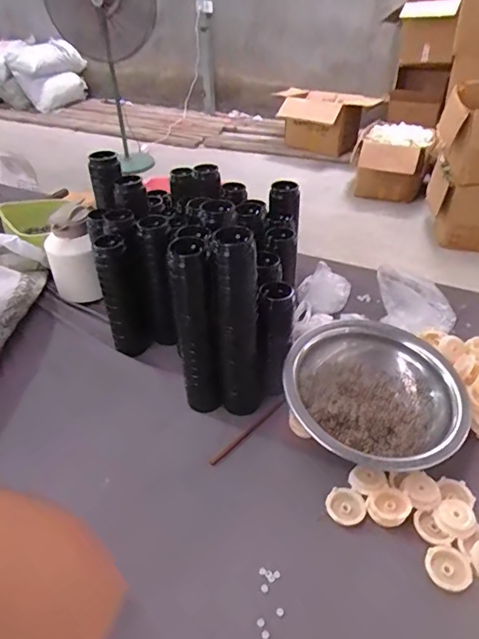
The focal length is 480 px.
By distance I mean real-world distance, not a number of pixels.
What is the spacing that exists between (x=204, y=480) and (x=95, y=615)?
614 millimetres

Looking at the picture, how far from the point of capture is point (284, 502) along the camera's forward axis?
76.1cm

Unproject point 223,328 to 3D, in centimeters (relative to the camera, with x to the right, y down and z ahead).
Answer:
(-2.7, 1.4, 81.5)

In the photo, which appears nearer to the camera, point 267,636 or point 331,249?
point 267,636

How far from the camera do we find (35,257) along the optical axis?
4.328 feet

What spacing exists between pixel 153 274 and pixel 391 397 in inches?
20.89

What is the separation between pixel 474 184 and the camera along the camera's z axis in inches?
96.23

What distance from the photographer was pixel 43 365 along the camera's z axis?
1025 millimetres

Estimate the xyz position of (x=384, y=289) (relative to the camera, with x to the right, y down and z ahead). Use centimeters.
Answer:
(32.7, -6.8, 108.4)

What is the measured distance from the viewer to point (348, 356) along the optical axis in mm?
886

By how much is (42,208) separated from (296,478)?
1.281m

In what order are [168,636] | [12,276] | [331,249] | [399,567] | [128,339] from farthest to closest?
[331,249] > [12,276] > [128,339] > [399,567] > [168,636]

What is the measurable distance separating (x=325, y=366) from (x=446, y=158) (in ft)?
6.729

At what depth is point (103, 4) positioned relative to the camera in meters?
2.372

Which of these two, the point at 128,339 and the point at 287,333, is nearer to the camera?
the point at 287,333

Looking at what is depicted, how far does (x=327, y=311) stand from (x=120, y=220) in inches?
19.65

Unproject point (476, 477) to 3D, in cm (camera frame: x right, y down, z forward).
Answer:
(38.6, 25.7, 78.6)

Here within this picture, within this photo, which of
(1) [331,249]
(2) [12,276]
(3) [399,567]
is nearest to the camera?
(3) [399,567]

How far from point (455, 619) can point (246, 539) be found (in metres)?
0.295

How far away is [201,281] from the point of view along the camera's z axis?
0.752m

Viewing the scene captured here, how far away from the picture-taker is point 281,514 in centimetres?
74.8

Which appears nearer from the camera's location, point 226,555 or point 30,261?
point 226,555

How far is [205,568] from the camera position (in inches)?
27.10
